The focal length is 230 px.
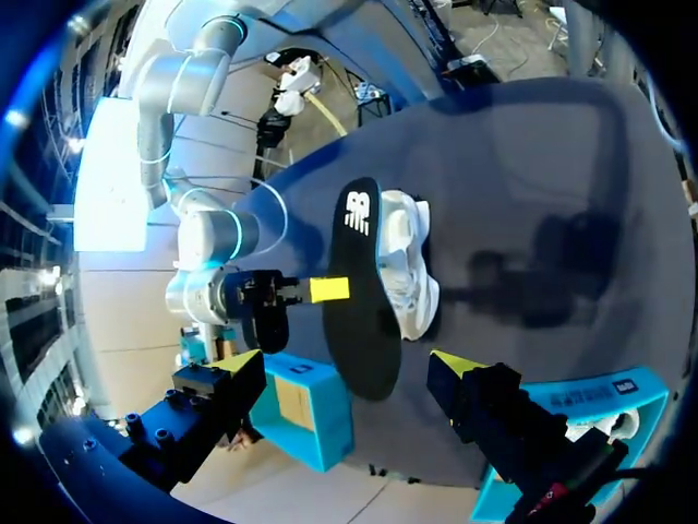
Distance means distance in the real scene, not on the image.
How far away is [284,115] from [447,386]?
2609 millimetres

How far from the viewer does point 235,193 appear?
2.121m

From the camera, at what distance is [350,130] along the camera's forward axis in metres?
1.556

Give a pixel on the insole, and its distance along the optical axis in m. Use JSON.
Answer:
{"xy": [360, 296], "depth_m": 0.238}

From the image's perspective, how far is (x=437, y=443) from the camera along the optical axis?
0.401 meters

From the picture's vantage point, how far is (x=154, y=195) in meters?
0.477

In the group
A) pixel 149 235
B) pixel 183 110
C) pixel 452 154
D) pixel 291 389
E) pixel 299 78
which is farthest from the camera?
pixel 299 78

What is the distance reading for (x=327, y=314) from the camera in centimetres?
25.7

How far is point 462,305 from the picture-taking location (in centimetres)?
40.2

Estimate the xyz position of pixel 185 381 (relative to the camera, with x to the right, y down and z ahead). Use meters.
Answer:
(-0.058, 0.041, 0.060)

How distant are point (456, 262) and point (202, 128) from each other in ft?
8.208

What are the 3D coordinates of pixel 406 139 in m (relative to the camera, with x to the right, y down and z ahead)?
(0.139, -0.302, 0.471)

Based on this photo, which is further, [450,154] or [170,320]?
[170,320]

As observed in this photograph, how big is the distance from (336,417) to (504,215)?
23.99 inches

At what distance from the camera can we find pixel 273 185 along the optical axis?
0.799m

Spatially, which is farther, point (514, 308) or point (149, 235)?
point (149, 235)

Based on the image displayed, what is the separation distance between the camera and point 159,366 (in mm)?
1591

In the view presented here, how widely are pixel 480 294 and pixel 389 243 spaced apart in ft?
0.681
